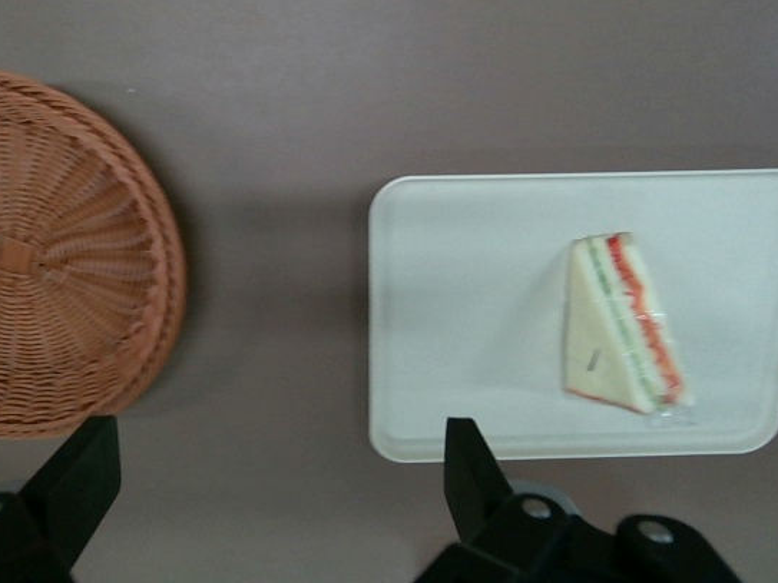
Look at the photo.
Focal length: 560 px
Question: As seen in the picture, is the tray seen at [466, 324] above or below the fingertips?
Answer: above

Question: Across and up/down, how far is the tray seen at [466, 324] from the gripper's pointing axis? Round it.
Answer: 14cm right, then 7cm down

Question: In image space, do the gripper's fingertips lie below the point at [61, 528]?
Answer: no

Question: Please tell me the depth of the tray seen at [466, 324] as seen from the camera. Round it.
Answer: 49cm

